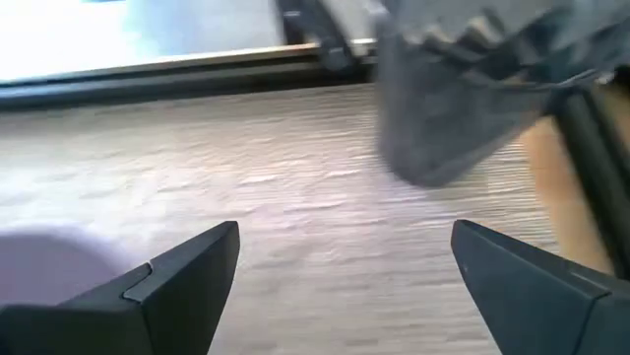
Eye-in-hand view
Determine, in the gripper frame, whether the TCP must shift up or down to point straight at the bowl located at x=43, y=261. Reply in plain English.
To aim directly at the bowl located at x=43, y=261, the end effector must shift, in its own frame, down.

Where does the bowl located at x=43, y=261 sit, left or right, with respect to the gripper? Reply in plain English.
With the gripper as reference, the bowl located at x=43, y=261 sits to the left.

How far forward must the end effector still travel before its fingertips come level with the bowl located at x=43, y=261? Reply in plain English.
The fingertips would come level with the bowl located at x=43, y=261 after a forward move of 0.071 metres.

